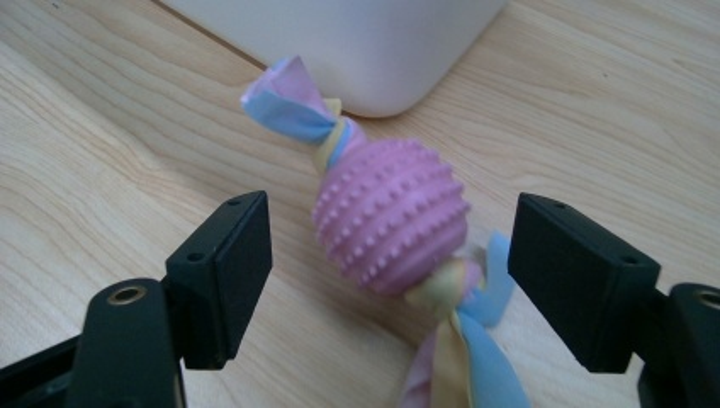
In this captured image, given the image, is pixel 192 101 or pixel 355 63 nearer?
pixel 355 63

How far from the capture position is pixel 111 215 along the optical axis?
0.165 metres

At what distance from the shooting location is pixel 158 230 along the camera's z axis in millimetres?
163

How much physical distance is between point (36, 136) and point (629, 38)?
0.349 meters

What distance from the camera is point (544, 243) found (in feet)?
0.279

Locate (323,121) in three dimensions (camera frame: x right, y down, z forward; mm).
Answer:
(-12, -28, 127)

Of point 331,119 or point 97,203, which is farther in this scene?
point 97,203

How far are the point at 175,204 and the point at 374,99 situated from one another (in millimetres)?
103

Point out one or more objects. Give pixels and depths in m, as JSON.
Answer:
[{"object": "bin wall", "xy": [357, 43], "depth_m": 0.143}, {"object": "ball toy", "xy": [391, 218], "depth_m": 0.113}]

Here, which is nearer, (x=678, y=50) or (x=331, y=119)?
(x=331, y=119)

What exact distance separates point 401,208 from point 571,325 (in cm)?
5.4

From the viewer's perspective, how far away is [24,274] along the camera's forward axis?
0.151 metres

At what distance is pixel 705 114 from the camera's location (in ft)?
0.697

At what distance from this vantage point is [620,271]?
66 mm

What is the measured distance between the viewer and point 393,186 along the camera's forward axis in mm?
116

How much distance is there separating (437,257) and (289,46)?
0.382 ft

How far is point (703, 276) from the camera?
0.167 meters

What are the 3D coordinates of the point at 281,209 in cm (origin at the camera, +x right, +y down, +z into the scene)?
(-3.6, 0.3, 17.1)
